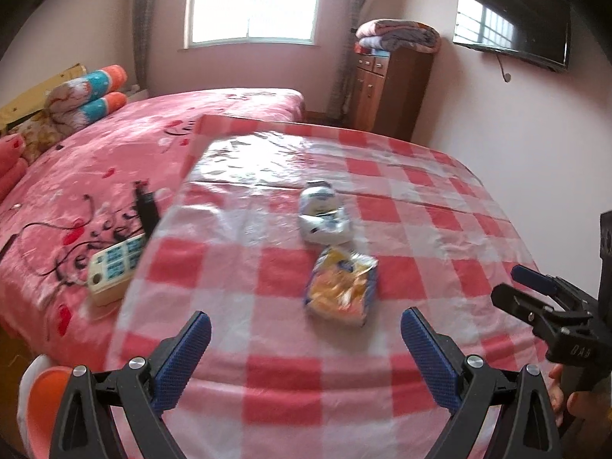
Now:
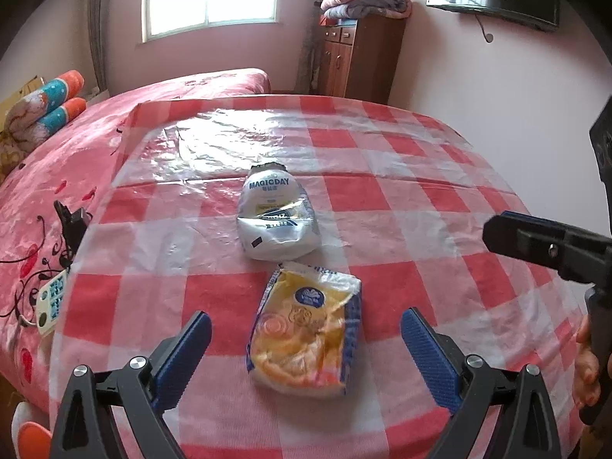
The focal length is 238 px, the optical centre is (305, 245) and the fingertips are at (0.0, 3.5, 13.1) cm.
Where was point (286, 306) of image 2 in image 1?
[331, 268]
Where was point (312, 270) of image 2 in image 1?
[347, 251]
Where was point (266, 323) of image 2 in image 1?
[319, 277]
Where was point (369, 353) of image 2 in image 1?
[380, 306]
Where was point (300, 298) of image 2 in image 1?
[340, 265]
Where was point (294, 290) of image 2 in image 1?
[337, 261]
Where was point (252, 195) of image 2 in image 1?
[310, 202]
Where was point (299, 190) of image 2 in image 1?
[340, 202]
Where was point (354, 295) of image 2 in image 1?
[372, 268]
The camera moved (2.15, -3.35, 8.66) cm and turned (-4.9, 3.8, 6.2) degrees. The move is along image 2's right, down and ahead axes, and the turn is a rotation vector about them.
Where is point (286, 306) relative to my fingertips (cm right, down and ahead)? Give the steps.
Same point in image 1: (331, 268)
Lens distortion: small
With the camera's turn undone = (331, 268) rotated by (4.9, -3.8, -6.2) degrees = (316, 245)
Disparity in y = 245 - 306 = -61 px
Pixels from centre = 245 - 245 = 0 px
Depth = (focal length * move down - pixels from centre * move ahead) / disparity = (238 * (-3.35) - 0 * 8.66) / (-61) = (-797.3 - 0) / (-61) = -797.3 / (-61) = 13.1 cm
Right of the camera = (x - centre x) * depth / focal length = (286 - 305) * 13.1 / 238 = -1.0 cm
Down from the camera = (y - centre y) * depth / focal length = (306 - 245) * 13.1 / 238 = 3.4 cm
Offset = (right, down, depth) - fingertips = (-1.0, 3.4, 13.1) - (0.0, 3.5, 13.1) = (-1.0, -0.1, 0.0) cm
Between the fingers? yes
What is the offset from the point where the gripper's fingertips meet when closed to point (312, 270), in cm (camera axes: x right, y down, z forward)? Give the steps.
Same point in image 1: (347, 251)
Lens distortion: small
With the camera's turn undone = (347, 251) rotated by (4.9, -3.8, -6.2) degrees = (330, 227)
Disparity in y = 227 - 270 = -43 px
Pixels from centre = 227 - 245 = -18 px
Depth = (focal length * move down - pixels from centre * move ahead) / disparity = (238 * (-3.35) - (-18) * 8.66) / (-43) = (-797.3 - (-155.88)) / (-43) = -641.42 / (-43) = 14.9 cm
Right of the camera = (x - centre x) * depth / focal length = (312 - 305) * 14.9 / 238 = 0.4 cm
Down from the camera = (y - centre y) * depth / focal length = (270 - 245) * 14.9 / 238 = 1.6 cm
Offset = (right, down, depth) - fingertips = (0.4, 1.6, 14.9) - (0.0, 3.5, 13.1) = (0.4, -1.9, 1.8) cm
Between the fingers? no
